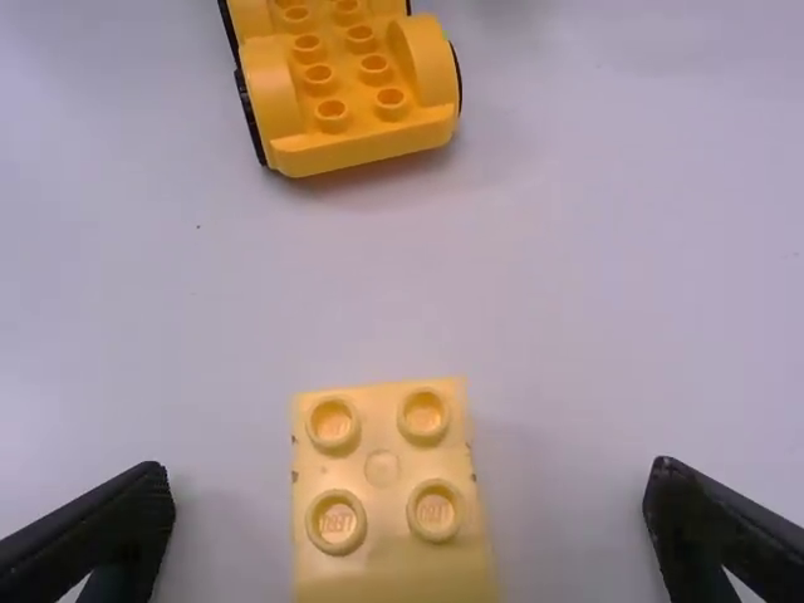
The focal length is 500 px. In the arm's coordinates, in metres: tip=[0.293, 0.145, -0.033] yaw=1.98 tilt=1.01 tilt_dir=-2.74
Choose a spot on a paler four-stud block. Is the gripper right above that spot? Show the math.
Paler four-stud block: pixel (383, 540)
Where the gripper would land: (407, 487)
Gap right in the picture ~ -0.003 m
Gap up in the picture ~ -0.010 m
Picture right, in the arm's axes = (cos(yaw), sin(yaw)) = (cos(1.98), sin(1.98)) = (-0.398, 0.917)
Picture up, in the arm's axes = (-sin(yaw), cos(yaw)) = (-0.917, -0.398)
Move = gap right * picture right + gap up * picture up = -0.003 * (-0.398, 0.917) + (-0.010) * (-0.917, -0.398) = (0.010, 0.001) m
New position = tip + move = (0.293, 0.145) + (0.010, 0.001) = (0.303, 0.146) m
Distance to move = sqrt(0.010**2 + 0.001**2) = 0.010 m
Lined up (within 0.02 m)? 0.010 < 0.02, so yes
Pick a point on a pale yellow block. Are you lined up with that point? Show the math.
Pale yellow block: pixel (381, 503)
Where the gripper would land: (407, 487)
Gap right in the picture ~ -0.004 m
Gap up in the picture ~ -0.005 m
Picture right, in the arm's axes = (cos(yaw), sin(yaw)) = (cos(1.98), sin(1.98)) = (-0.398, 0.917)
Picture up, in the arm's axes = (-sin(yaw), cos(yaw)) = (-0.917, -0.398)
Move = gap right * picture right + gap up * picture up = -0.004 * (-0.398, 0.917) + (-0.005) * (-0.917, -0.398) = (0.006, -0.002) m
New position = tip + move = (0.293, 0.145) + (0.006, -0.002) = (0.299, 0.143) m
Distance to move = sqrt(0.006**2 + (-0.002)**2) = 0.006 m
Lined up (within 0.02 m)? 0.006 < 0.02, so yes
